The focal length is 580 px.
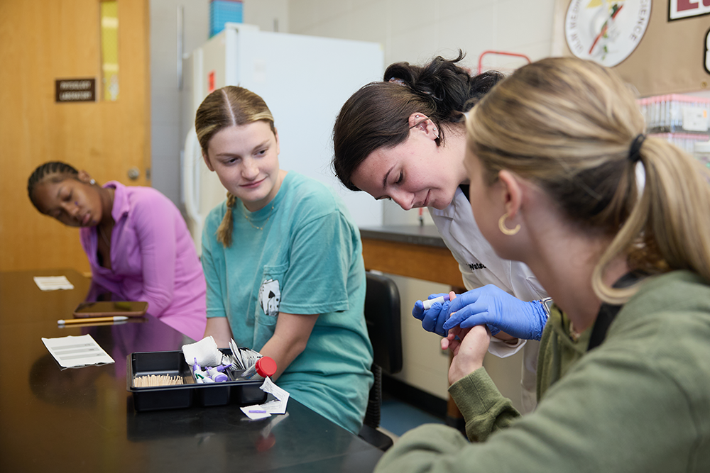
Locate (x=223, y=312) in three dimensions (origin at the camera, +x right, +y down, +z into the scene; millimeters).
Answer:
(-334, 193, 1472)

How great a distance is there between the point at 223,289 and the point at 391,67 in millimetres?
687

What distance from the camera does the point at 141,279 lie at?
6.81 ft

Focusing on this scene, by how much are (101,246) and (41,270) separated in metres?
0.45

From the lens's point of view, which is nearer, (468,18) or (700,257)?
(700,257)

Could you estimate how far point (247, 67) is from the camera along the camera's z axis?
9.09ft

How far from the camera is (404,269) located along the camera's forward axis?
2.26 metres

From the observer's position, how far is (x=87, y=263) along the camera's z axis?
11.2 feet

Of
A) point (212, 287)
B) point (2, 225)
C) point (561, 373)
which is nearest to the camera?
point (561, 373)

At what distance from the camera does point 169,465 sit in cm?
69

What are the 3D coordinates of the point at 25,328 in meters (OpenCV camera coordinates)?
(-0.81, 0.23, 1.42)

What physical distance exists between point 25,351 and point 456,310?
894 mm

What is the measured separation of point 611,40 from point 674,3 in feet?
0.78

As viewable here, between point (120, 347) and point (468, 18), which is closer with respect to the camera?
point (120, 347)

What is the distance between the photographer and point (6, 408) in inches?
34.9

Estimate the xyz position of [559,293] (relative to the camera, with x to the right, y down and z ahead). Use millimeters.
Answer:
(218, 61, 617)

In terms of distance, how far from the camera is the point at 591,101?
55 cm

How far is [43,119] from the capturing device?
3.34m

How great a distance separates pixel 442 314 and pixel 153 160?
318cm

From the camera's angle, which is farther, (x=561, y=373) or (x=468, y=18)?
(x=468, y=18)

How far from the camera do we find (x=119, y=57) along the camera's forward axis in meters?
3.27

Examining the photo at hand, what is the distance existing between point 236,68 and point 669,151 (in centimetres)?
250

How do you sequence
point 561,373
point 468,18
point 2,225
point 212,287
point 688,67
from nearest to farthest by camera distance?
1. point 561,373
2. point 212,287
3. point 688,67
4. point 468,18
5. point 2,225
